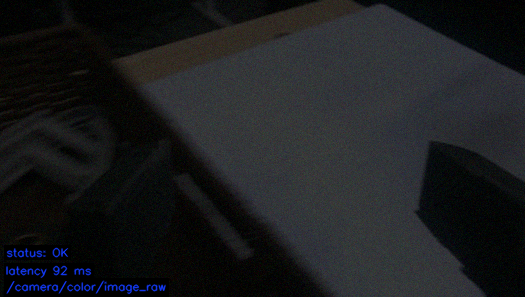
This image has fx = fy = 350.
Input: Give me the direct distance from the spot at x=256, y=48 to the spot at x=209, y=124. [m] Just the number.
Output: 0.18
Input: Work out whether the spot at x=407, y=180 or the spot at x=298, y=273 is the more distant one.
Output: spot at x=407, y=180
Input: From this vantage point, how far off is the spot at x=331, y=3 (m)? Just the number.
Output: 0.70
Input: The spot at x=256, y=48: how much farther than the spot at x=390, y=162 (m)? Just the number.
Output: 0.13
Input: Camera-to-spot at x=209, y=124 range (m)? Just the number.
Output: 0.39
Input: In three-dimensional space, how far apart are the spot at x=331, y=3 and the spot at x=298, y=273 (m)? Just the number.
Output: 0.66
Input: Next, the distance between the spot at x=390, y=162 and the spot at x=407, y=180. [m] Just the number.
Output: 0.03
